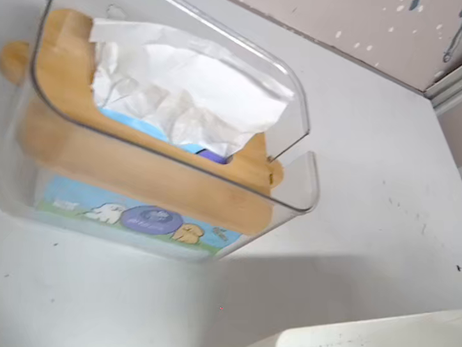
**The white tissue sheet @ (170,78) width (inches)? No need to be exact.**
2 in wide.

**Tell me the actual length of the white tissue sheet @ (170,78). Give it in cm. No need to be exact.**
12 cm or so.

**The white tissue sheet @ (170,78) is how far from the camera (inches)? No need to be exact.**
Maybe 10 in.

